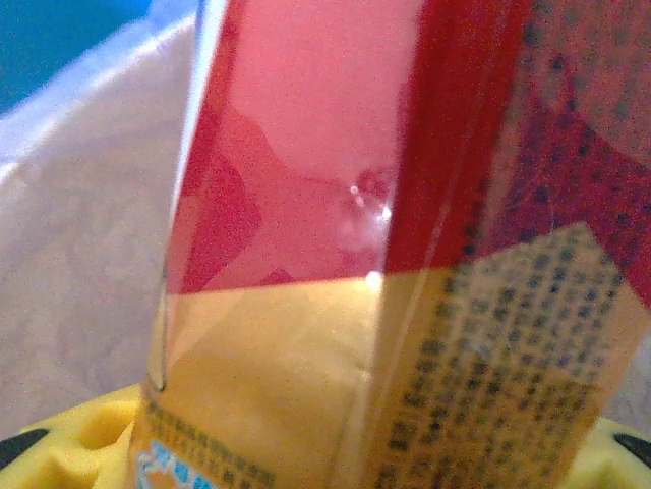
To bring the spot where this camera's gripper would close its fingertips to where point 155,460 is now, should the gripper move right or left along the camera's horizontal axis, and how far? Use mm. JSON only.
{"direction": "left", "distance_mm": 25}

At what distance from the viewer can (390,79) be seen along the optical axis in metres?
0.045

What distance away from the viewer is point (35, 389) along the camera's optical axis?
0.105 meters

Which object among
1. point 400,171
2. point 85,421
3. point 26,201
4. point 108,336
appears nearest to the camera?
point 400,171

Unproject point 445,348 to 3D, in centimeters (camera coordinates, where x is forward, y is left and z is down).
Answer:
(4.8, -1.5, 1.3)

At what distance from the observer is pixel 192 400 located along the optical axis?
0.178ft

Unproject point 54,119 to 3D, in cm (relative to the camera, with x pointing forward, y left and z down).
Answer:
(9.0, 6.1, -2.8)

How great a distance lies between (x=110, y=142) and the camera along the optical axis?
100mm

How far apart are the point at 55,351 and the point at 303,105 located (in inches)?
4.13

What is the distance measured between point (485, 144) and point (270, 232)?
0.028 m

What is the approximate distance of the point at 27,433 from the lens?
62 mm

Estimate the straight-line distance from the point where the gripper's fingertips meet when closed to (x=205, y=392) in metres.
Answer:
0.046

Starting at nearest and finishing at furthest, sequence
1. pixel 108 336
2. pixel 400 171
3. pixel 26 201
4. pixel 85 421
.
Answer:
pixel 400 171 → pixel 85 421 → pixel 26 201 → pixel 108 336

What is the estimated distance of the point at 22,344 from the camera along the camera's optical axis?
99mm

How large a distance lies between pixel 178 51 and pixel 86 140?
0.104 feet

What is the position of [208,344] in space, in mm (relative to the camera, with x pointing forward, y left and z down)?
(54, 16, 13)

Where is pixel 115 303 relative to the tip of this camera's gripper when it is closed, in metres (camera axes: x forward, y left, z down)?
(0.034, 0.068, -0.015)

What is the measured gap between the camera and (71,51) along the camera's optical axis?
0.845 ft

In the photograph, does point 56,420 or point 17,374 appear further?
point 17,374

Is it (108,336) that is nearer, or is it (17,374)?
(17,374)

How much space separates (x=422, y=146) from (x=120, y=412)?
0.216ft

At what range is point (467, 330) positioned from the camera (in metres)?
0.048

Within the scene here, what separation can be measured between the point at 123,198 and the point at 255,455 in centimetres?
8.6

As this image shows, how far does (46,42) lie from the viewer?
0.254 m

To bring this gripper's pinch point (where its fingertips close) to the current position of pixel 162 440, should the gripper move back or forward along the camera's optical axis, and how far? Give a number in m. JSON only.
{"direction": "back", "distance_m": 0.037}

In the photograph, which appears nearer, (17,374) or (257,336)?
(257,336)
